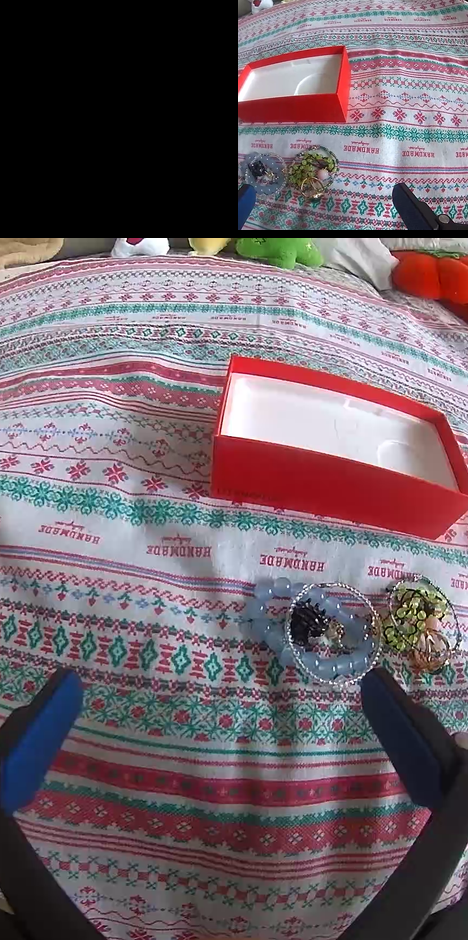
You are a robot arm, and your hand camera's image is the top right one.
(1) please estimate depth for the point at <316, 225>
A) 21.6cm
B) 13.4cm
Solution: B
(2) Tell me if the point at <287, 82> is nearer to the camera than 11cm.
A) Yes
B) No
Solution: B
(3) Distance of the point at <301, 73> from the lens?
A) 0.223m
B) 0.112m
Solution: A
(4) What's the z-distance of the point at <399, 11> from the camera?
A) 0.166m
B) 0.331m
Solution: B
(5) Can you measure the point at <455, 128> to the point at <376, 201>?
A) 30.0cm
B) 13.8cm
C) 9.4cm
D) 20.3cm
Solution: B
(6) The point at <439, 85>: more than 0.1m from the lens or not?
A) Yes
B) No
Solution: A
